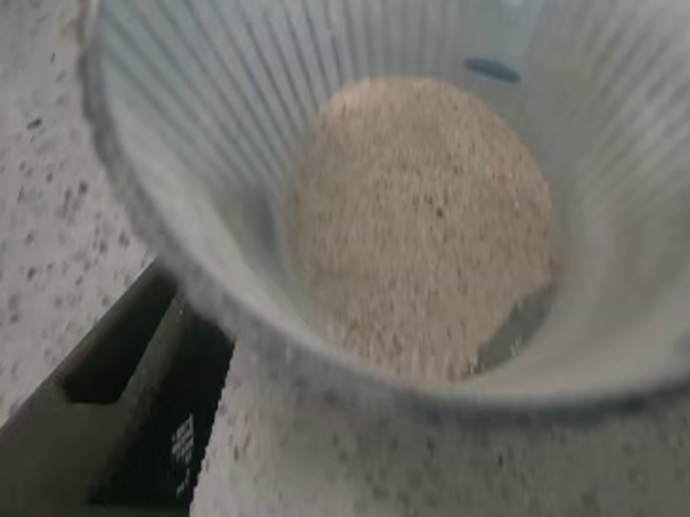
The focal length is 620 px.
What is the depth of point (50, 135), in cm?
16.9
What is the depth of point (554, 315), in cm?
16.0
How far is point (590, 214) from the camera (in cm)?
15.6
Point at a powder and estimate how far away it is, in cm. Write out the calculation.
Location: (419, 203)
Edge pixels: (322, 325), (501, 119)
Size in pixels = √((501 − 322)² + (325 − 119)²) = 273 px
True size ≈ 7.7 cm
Depth = focal length × true size / size in pixels = 620 × 7.7 / 273 = 17.5 cm
